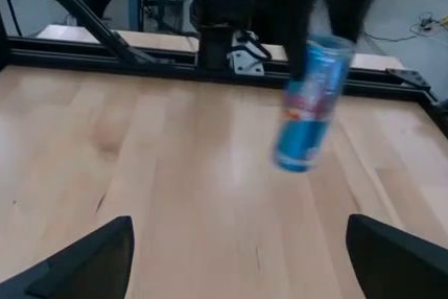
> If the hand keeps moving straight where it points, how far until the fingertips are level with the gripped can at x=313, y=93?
Looks like 22.8 cm.
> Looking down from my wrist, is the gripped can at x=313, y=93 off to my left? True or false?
False.
